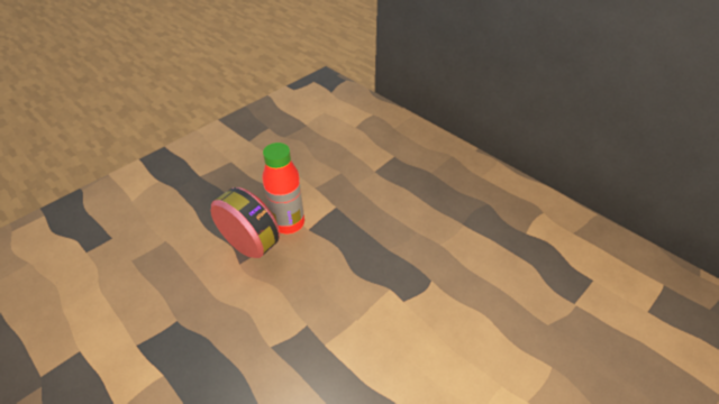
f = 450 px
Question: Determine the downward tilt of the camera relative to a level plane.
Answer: Approximately 47 degrees.

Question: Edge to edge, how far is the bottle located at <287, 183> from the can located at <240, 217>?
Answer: Approximately 18 millimeters.

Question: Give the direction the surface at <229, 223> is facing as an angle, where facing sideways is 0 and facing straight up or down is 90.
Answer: Approximately 0 degrees.

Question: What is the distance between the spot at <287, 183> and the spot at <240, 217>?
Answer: Approximately 65 millimeters.

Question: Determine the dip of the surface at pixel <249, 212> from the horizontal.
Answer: Approximately 30 degrees.

